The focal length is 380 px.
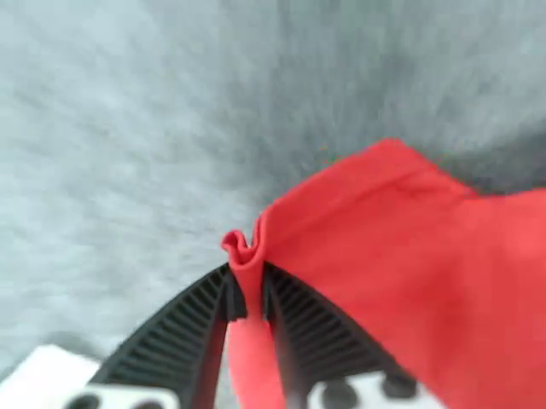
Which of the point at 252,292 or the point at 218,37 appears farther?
the point at 218,37

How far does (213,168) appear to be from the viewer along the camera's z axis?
16.7 centimetres

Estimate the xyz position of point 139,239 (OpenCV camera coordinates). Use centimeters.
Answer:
(-6.1, 1.6, 17.7)

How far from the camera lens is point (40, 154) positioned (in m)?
0.173

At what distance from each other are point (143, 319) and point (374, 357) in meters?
0.132

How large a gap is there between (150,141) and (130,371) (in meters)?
0.109

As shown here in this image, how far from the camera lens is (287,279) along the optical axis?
120mm

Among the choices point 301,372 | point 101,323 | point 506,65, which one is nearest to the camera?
point 301,372

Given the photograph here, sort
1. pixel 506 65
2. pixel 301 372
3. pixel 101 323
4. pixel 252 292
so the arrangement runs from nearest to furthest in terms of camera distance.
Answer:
pixel 301 372
pixel 252 292
pixel 506 65
pixel 101 323

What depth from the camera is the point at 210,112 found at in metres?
0.163

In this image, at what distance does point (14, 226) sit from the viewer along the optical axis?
0.596 ft

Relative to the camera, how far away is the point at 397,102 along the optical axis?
155 millimetres

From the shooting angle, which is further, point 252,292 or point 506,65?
point 506,65

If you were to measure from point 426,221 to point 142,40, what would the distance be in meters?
0.137

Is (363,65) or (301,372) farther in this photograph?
(363,65)

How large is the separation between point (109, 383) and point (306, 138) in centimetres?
11.6

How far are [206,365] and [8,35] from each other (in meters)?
0.164

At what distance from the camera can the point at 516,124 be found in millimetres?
153

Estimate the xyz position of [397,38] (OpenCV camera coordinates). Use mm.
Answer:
(49, -65, 150)

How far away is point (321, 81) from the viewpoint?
0.156 m

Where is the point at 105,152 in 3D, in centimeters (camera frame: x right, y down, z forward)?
(-7.3, -2.3, 17.0)

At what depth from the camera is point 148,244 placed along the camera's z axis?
177mm

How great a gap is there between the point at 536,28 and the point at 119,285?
20.4 centimetres
